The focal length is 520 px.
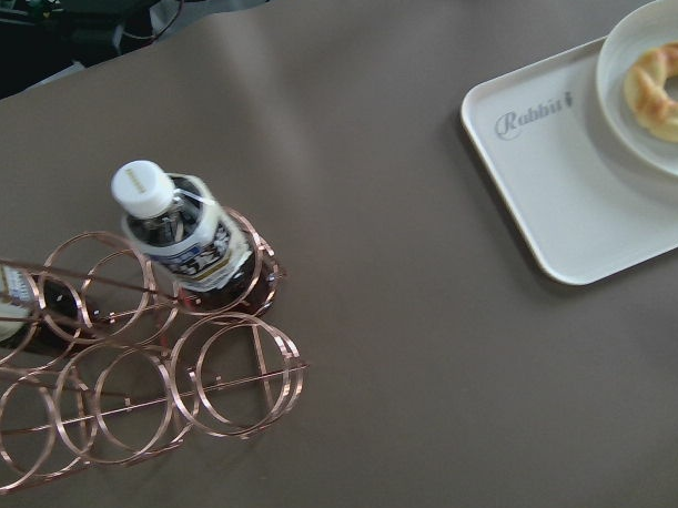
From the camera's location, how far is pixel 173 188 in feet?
1.152

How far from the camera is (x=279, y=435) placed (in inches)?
18.06

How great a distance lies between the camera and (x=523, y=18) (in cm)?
55.8

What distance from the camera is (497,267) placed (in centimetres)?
49.0

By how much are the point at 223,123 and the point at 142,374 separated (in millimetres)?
264

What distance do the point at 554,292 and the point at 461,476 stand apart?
0.187m

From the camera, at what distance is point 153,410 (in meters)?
0.468

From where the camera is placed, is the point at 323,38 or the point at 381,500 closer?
the point at 381,500

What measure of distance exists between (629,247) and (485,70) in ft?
0.752

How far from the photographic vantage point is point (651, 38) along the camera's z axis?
1.706 feet

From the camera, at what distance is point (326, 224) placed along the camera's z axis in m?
0.508

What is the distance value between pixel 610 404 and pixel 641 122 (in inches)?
10.54

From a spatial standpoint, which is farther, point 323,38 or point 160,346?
point 323,38

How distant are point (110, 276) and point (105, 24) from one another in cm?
29.8

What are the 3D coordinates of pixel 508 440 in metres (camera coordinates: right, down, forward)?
(0.149, 0.164, 0.450)

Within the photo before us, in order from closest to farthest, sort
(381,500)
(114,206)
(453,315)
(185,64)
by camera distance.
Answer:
(381,500) → (453,315) → (114,206) → (185,64)

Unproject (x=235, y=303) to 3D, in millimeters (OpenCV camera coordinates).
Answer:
(-92, 44, 459)

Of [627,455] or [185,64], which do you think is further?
[185,64]

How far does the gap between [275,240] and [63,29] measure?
0.341 meters

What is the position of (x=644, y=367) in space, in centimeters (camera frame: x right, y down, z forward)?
(27.4, 10.2, 46.2)

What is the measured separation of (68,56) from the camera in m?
0.613

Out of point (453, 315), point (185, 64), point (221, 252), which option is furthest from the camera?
point (185, 64)

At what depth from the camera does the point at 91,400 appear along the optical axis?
47.2 cm
